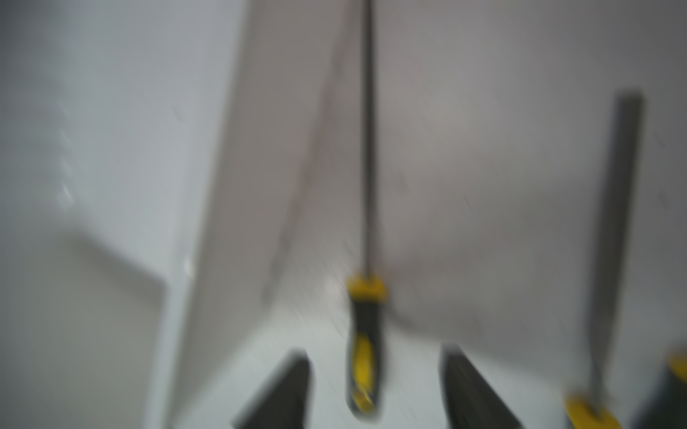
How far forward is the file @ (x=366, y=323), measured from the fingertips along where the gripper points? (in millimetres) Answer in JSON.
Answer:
{"value_mm": 17}
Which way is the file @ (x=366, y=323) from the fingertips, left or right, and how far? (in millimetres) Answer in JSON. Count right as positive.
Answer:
{"right_mm": 6}
